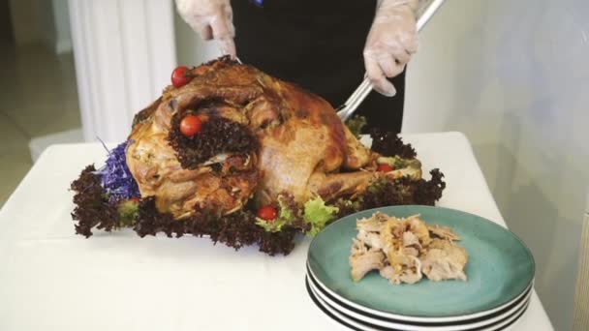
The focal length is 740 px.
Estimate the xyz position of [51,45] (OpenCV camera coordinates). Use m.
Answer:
(-1.39, -0.68, 4.20)

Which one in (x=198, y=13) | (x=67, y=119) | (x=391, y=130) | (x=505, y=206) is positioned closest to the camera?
(x=198, y=13)

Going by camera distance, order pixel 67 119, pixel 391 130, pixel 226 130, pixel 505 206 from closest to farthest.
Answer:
pixel 226 130
pixel 391 130
pixel 505 206
pixel 67 119

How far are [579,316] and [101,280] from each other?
0.73m

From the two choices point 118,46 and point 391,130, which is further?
point 118,46

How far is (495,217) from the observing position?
3.72 feet

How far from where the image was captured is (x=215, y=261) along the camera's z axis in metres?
1.04

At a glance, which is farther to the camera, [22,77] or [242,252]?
[22,77]

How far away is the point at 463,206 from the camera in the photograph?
1.17 meters

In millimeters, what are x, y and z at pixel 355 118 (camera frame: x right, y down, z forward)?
(111, -86, 1349)

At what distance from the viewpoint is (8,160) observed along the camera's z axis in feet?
9.86

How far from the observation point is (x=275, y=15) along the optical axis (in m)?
1.54

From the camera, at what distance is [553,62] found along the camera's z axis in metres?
1.67

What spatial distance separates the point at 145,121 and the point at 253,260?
27 cm

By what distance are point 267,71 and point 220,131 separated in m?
0.59

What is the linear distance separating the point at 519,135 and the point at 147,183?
1.11 meters

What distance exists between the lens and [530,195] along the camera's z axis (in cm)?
181

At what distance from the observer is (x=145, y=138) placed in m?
1.07

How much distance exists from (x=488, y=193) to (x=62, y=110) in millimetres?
2633

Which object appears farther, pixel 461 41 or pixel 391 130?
pixel 461 41

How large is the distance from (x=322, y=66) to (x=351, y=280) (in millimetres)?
756

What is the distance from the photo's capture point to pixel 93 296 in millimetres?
963

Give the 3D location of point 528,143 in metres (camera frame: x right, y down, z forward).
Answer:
(0.57, -0.05, 1.80)
